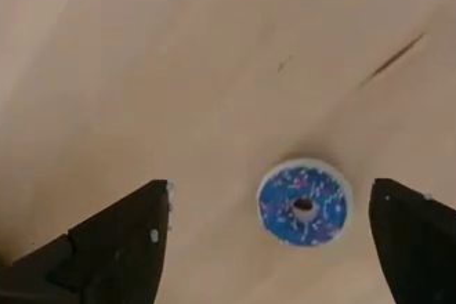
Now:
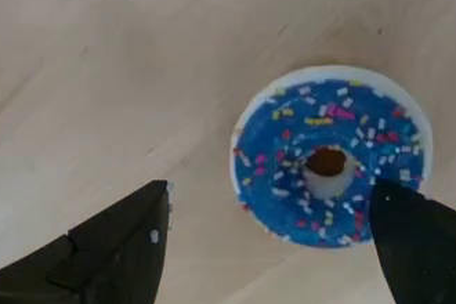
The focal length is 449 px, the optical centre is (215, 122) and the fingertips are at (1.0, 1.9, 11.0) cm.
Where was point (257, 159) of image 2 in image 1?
[269, 204]
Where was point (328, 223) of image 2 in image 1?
[306, 233]
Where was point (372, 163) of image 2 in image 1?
[324, 206]
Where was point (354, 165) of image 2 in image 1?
[316, 206]
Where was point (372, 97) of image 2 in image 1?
[317, 174]
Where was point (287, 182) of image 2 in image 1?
[284, 214]
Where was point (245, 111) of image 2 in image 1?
[261, 181]
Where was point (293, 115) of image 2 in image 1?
[281, 183]
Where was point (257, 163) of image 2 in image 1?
[269, 206]
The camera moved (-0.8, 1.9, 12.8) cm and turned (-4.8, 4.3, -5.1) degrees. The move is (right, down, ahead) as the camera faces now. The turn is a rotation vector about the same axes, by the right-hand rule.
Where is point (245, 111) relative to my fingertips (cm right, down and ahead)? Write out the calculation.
Same point in image 1: (261, 181)
Lens distortion: too large to triangulate
Depth by eye ~ 11.6 cm
Right of the camera = (x - centre x) * depth / focal length = (245 - 215) * 11.6 / 449 = 0.8 cm
Down from the camera = (y - centre y) * depth / focal length = (111 - 122) * 11.6 / 449 = -0.3 cm
Offset = (right, down, depth) - fingertips = (0.8, -0.3, 11.6) - (1.0, 1.9, 11.0) = (-0.2, -2.2, 0.6) cm
Between the fingers? no
